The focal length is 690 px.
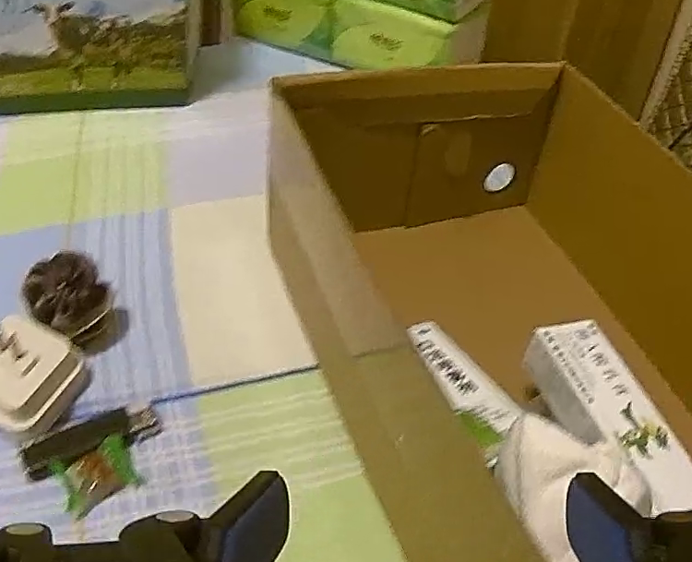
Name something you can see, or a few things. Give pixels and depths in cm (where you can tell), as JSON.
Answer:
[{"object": "white charger plug", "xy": [25, 383], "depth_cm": 33.9}, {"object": "open cardboard box", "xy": [689, 194], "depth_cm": 35.8}, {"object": "white cloth", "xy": [560, 471]}, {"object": "green-wrapped candy", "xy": [99, 475], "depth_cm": 32.6}, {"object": "blue milk carton case", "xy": [53, 0], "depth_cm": 51.3}]

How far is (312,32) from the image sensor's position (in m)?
0.673

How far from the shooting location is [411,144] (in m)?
0.448

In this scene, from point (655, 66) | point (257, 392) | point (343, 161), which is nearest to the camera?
point (257, 392)

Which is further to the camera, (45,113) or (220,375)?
(45,113)

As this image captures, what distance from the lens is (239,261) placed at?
46.2 centimetres

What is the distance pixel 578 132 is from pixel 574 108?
0.056 ft

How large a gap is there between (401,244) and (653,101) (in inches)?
27.15

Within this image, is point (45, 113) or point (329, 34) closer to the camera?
point (45, 113)

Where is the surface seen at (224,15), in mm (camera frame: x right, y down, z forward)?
(-138, -290, 709)

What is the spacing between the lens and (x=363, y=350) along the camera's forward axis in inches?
11.90

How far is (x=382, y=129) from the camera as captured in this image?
0.434 m

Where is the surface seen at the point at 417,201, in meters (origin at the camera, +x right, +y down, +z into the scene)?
(0.050, -0.057, 0.485)

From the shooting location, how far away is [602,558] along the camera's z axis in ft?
0.347

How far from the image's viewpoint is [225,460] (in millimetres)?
350

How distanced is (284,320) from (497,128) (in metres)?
0.197

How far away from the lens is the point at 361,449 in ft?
1.140

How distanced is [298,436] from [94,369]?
129 mm
